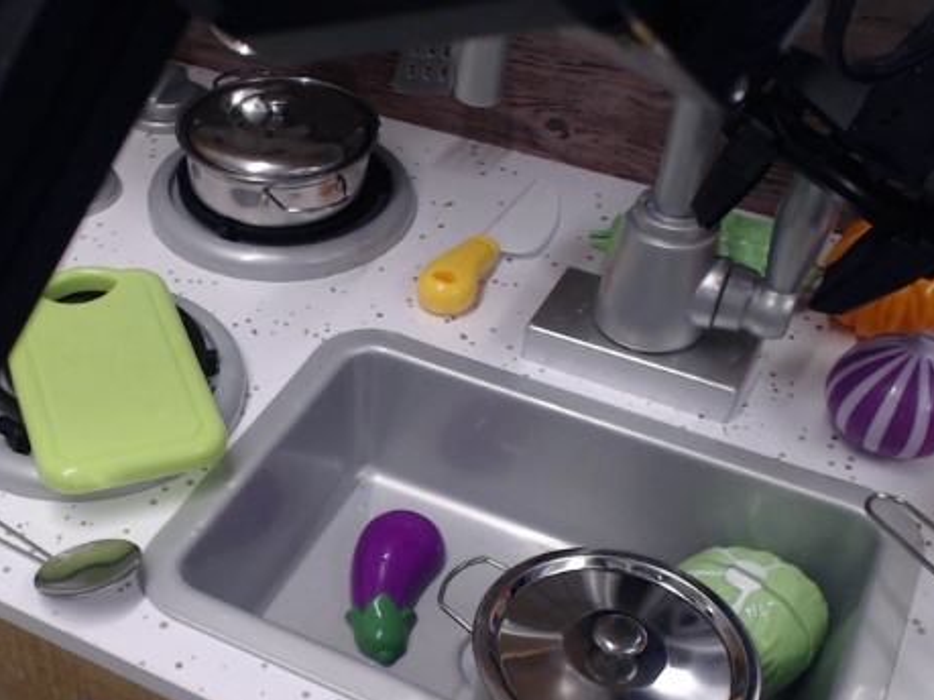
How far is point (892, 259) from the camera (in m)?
0.424
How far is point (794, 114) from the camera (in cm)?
41.3
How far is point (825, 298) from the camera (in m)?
0.456
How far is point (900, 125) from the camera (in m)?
0.389
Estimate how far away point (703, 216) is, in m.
0.454
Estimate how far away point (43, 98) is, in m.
0.144
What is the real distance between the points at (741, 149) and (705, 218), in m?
0.036
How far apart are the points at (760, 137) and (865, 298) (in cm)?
7.5
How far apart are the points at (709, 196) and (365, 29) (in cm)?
34.0
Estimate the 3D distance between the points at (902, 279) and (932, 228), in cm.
2.0
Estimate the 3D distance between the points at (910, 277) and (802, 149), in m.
0.058
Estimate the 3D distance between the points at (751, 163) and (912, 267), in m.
0.065
